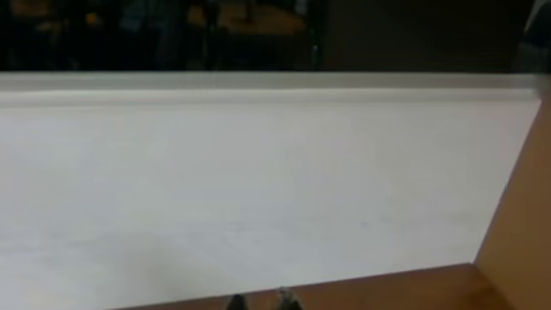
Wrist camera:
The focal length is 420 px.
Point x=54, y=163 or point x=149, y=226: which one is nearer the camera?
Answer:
point x=54, y=163
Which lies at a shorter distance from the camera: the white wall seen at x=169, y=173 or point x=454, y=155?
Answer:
white wall seen at x=169, y=173
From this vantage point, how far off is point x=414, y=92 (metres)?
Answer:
0.645
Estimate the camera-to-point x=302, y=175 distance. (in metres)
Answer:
0.652
